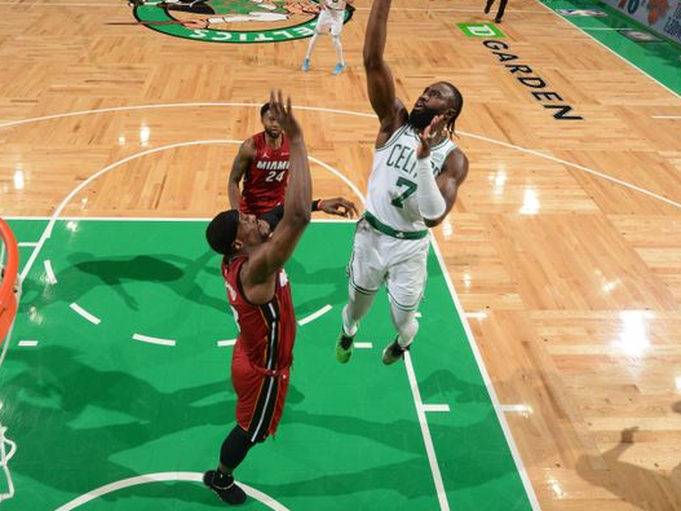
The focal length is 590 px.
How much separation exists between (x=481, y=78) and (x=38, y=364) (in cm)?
834

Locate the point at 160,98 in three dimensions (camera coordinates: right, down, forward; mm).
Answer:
(-2714, -2361, 8633)

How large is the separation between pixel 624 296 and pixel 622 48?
815 cm

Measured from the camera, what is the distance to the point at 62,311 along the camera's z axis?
16.0 ft

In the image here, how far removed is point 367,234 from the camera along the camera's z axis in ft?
13.0

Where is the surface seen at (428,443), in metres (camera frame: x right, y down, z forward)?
(0.58, 1.27, 4.17)

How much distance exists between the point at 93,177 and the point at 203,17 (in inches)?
275

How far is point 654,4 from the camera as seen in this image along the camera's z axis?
13.1 meters

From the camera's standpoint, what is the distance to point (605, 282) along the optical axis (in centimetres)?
589

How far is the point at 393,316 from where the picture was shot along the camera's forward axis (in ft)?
13.9

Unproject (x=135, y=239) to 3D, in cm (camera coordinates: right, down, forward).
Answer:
(-207, -16, 578)

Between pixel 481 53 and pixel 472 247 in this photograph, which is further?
pixel 481 53

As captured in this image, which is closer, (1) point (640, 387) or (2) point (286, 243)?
(2) point (286, 243)

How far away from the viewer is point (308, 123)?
823cm

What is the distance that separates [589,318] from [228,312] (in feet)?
10.3

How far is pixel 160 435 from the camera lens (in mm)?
3984

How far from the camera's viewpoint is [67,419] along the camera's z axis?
13.2 ft

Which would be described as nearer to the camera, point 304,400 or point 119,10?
point 304,400

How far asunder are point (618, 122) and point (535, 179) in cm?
248

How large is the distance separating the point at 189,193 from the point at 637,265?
15.3 ft

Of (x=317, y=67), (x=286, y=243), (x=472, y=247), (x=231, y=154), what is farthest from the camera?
(x=317, y=67)

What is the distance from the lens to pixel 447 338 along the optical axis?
198 inches

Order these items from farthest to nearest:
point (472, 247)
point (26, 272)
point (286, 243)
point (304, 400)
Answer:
point (472, 247), point (26, 272), point (304, 400), point (286, 243)
